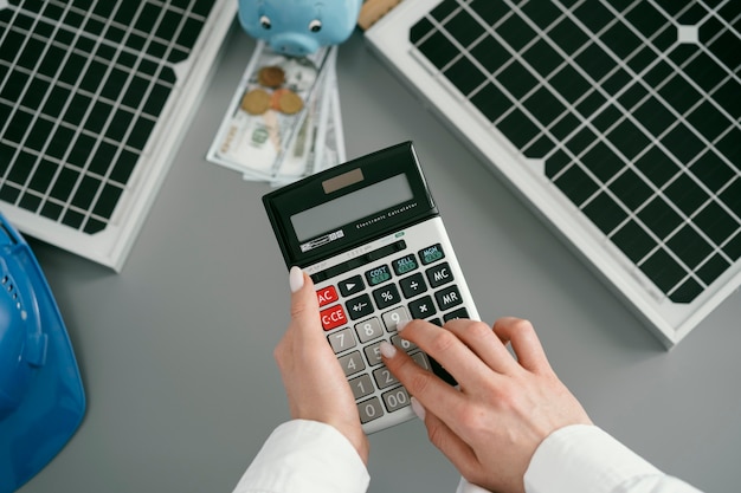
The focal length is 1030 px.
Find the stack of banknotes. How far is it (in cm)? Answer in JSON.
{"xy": [282, 118], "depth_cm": 87.7}
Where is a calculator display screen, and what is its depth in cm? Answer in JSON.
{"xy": [352, 207], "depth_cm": 70.3}
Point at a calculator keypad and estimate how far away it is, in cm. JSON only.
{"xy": [381, 317], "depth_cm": 69.1}
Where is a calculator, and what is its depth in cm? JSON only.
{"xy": [372, 267], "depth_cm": 69.9}
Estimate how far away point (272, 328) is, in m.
0.85
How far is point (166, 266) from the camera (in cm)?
86.5
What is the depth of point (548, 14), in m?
0.84
